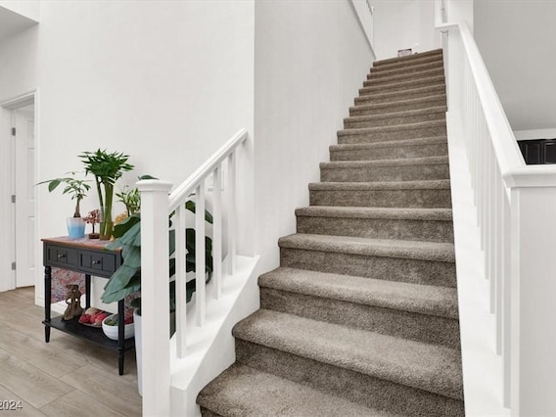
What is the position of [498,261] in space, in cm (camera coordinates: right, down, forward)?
(73, 18, 110)

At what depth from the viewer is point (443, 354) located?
4.57 ft

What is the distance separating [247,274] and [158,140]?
117 cm

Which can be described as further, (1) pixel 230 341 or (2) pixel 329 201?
(2) pixel 329 201

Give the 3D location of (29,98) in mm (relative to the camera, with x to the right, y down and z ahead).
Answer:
(-2482, -1101, 3378)

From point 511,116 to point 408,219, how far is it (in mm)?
5135

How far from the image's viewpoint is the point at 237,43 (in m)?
1.95

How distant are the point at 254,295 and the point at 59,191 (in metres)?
2.25

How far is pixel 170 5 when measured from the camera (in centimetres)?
223

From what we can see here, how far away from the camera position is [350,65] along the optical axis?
3794 millimetres

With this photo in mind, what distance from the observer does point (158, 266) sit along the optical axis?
1.36 meters

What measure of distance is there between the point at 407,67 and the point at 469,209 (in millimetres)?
3409

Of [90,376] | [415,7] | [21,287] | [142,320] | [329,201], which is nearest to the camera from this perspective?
[142,320]

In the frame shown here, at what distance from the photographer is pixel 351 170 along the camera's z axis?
2723 mm

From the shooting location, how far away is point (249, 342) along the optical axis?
167cm

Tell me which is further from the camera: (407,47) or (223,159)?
(407,47)

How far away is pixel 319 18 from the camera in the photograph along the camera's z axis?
2.85 meters

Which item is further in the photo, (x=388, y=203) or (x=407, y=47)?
(x=407, y=47)

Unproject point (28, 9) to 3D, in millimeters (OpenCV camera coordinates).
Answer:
(-2349, -1878, 3184)

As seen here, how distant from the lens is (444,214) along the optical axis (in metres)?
1.94

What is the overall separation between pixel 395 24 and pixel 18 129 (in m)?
6.98

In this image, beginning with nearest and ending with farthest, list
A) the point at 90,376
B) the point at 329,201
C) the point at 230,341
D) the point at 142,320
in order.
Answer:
the point at 142,320 < the point at 230,341 < the point at 90,376 < the point at 329,201

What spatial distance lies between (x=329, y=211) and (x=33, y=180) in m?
3.50
